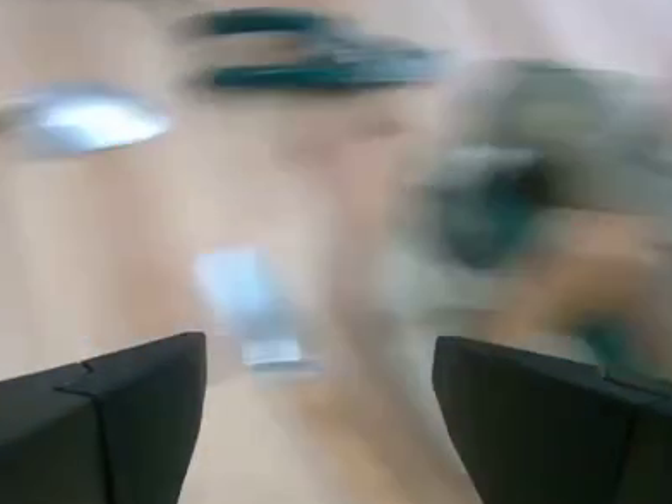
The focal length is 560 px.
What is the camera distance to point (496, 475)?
8.5 centimetres

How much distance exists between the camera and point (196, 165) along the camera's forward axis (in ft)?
1.071

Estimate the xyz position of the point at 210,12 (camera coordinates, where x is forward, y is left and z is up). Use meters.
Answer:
(0.365, 0.084, 0.159)

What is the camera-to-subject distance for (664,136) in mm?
425

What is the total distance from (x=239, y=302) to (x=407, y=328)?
97 millimetres

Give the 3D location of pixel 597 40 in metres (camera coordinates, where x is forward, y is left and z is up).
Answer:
(0.443, -0.193, 0.158)

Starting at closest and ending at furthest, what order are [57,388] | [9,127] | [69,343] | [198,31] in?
1. [57,388]
2. [69,343]
3. [9,127]
4. [198,31]

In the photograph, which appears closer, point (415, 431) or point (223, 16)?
point (415, 431)

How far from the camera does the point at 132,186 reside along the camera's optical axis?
312 mm

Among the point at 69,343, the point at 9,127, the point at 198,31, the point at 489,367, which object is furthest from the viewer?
the point at 198,31

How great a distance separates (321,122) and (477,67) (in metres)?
0.127

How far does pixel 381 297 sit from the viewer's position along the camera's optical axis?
1.074 feet

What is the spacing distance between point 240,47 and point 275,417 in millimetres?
233

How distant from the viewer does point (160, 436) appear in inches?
3.03

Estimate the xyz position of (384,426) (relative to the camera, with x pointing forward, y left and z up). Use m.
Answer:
(0.304, -0.026, -0.094)

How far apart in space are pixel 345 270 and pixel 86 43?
0.214 meters

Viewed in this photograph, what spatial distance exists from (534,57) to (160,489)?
419 mm

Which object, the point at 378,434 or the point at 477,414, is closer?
the point at 477,414

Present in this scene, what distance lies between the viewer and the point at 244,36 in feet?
1.189

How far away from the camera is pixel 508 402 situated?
0.082 meters

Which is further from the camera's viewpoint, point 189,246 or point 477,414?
point 189,246

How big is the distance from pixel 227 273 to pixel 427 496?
0.525ft

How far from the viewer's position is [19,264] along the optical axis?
0.281 m
